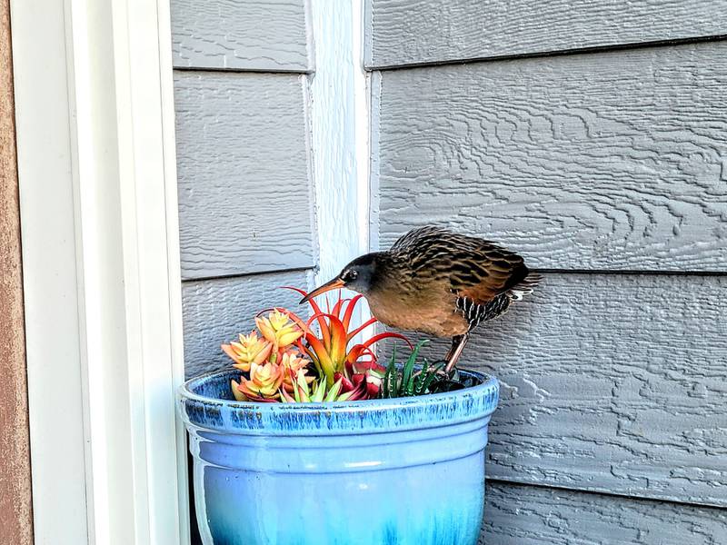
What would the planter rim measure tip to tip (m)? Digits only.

0.253

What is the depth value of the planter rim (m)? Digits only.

1.083

